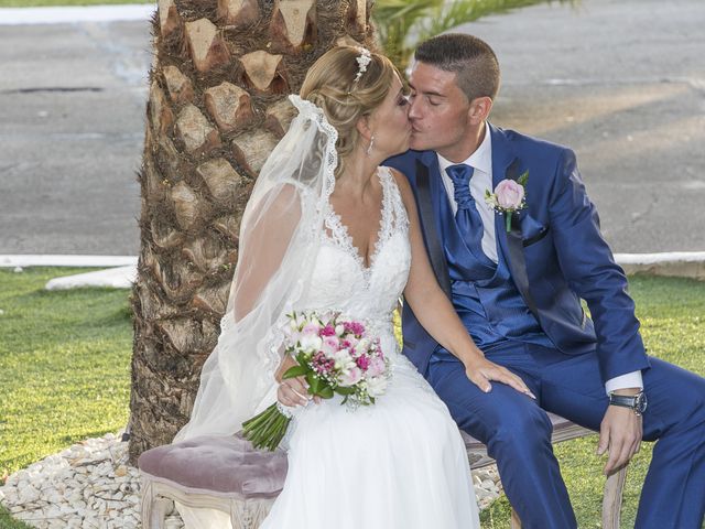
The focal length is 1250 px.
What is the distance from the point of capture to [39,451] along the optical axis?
5.68 m

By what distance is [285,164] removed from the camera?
4148 millimetres

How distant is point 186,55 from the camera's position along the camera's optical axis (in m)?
4.59

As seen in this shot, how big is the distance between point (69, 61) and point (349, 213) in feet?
40.3

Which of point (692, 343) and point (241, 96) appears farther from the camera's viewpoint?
point (692, 343)

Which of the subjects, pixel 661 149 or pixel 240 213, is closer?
pixel 240 213

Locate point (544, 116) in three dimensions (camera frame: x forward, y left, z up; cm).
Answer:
(1280, -196, 151)

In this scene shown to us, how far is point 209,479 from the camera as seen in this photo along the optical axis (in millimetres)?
3758

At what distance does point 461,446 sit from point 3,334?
14.1ft

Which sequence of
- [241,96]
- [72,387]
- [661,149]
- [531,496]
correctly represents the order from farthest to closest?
[661,149] → [72,387] → [241,96] → [531,496]

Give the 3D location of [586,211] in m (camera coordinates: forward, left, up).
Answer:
(4.40, -0.82, 0.19)

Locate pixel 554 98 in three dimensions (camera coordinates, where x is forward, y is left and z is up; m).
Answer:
(13.55, -2.18, 1.79)

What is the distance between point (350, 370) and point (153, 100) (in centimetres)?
167

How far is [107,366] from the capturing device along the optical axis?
6.93 meters

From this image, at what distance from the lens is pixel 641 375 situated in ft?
13.8

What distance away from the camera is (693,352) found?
21.9 ft

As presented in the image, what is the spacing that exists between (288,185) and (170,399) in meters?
1.23

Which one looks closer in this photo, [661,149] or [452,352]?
[452,352]

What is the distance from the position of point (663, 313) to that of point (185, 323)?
11.8 ft

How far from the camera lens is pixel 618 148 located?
11.6m

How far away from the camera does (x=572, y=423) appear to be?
432 centimetres

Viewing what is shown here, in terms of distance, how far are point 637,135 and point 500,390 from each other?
8469 millimetres

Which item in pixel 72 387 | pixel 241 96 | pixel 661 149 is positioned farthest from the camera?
pixel 661 149
